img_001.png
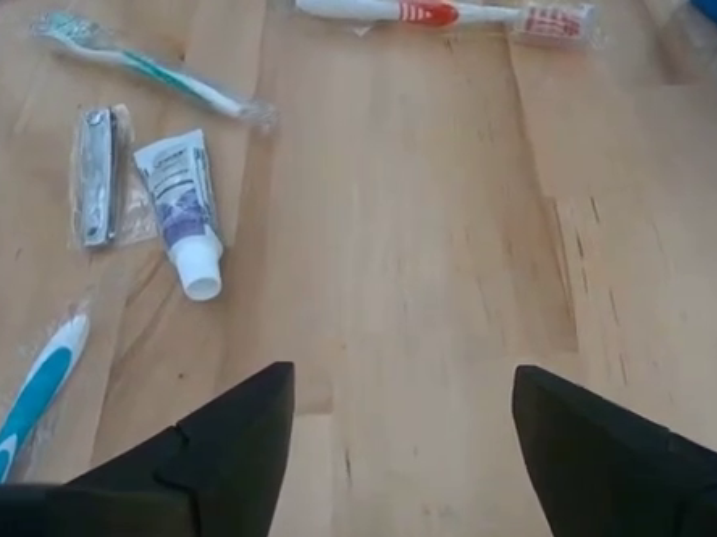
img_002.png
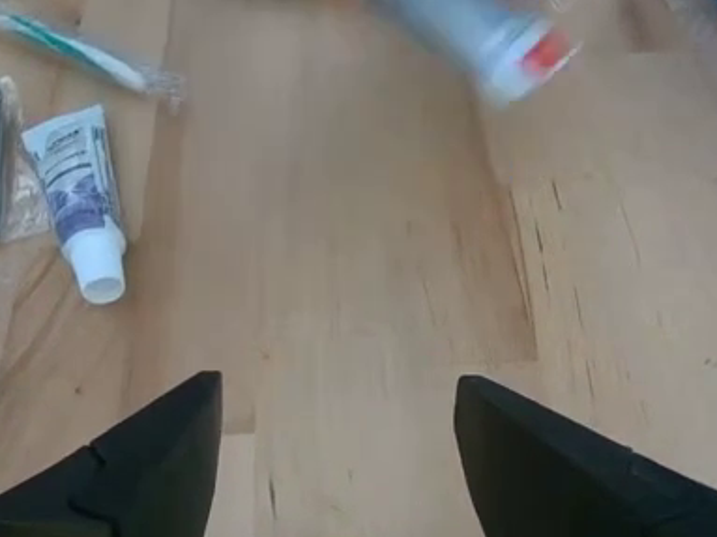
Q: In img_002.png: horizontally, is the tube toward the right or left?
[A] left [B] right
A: A
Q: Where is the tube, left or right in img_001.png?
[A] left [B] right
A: A
